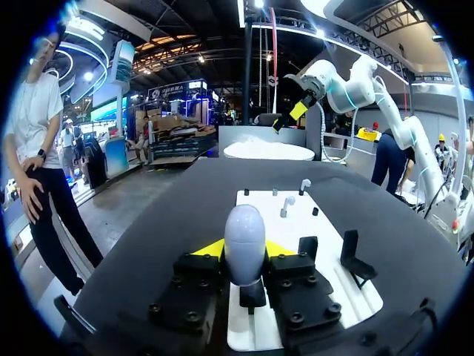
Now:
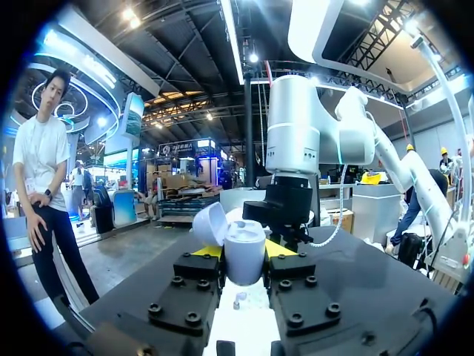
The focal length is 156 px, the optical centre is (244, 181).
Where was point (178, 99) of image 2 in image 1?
[168, 44]
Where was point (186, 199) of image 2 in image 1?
[178, 140]
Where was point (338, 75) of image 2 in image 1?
[346, 33]
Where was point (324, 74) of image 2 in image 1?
[332, 29]
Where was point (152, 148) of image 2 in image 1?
[140, 94]
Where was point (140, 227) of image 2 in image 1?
[133, 173]
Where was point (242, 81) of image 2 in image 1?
[243, 25]
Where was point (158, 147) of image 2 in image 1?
[148, 92]
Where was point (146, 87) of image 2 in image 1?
[136, 33]
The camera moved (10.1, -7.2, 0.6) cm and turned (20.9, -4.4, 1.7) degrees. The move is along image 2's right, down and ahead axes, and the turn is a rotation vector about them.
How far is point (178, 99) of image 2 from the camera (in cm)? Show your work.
Match in image 1: (168, 44)
Lens distortion: too large to triangulate
Depth ≈ 507.4 cm
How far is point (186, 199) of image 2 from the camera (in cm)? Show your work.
Match in image 1: (178, 140)
Lens distortion: too large to triangulate
Depth ≈ 285.7 cm
